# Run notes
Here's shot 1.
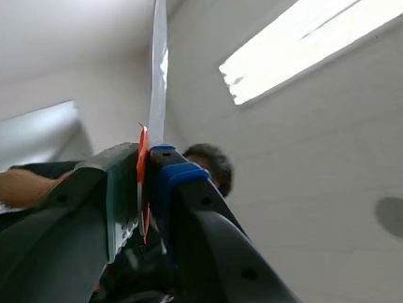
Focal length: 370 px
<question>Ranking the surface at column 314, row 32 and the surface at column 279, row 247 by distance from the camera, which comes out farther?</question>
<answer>the surface at column 279, row 247</answer>
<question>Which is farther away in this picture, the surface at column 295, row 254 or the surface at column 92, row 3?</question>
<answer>the surface at column 295, row 254</answer>
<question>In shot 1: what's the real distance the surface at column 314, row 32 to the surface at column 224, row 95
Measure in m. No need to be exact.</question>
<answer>0.7 m</answer>
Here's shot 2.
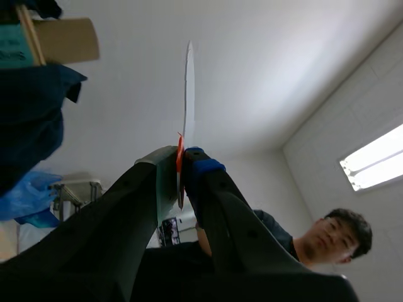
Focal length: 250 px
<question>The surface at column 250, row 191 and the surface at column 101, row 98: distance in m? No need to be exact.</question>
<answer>1.8 m</answer>
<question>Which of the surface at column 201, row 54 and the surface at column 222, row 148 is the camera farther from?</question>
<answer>the surface at column 222, row 148</answer>
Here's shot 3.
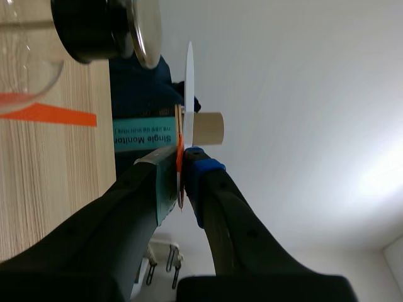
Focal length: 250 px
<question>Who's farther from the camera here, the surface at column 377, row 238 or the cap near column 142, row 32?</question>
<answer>the surface at column 377, row 238</answer>
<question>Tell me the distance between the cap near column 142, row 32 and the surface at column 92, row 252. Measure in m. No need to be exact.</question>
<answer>0.1 m</answer>
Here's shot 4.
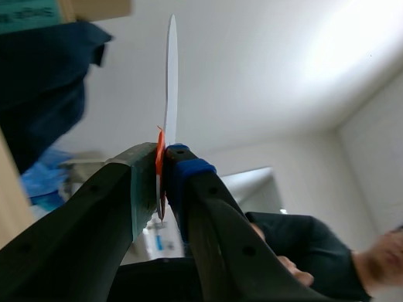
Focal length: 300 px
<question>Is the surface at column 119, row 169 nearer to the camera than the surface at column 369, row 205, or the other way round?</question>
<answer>the surface at column 119, row 169</answer>
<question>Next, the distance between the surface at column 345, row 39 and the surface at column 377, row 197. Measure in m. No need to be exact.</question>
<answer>1.4 m</answer>
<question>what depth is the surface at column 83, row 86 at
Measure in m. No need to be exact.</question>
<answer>0.6 m</answer>
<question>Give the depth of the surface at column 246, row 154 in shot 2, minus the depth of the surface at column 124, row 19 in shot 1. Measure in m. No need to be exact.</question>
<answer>0.5 m</answer>
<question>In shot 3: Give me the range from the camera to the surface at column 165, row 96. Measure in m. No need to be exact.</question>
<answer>0.5 m</answer>
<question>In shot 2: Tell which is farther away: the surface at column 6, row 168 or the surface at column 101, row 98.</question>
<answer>the surface at column 101, row 98</answer>
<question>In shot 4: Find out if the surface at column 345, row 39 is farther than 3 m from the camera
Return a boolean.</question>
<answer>false</answer>
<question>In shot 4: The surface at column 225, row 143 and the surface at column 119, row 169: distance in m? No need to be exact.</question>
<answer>2.4 m</answer>
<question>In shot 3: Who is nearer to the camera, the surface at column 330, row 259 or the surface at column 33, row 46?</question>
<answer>the surface at column 33, row 46</answer>
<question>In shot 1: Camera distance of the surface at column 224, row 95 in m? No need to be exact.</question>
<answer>2.2 m</answer>
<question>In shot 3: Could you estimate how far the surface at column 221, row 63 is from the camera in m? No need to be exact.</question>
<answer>1.0 m</answer>
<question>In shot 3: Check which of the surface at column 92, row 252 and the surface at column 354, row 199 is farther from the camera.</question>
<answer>the surface at column 354, row 199</answer>
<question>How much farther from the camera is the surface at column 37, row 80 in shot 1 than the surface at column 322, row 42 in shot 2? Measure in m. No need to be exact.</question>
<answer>1.0 m</answer>
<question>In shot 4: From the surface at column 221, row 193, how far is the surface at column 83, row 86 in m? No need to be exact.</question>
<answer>0.5 m</answer>
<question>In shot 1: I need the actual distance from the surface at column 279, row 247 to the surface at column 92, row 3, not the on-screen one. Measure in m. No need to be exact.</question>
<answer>1.7 m</answer>
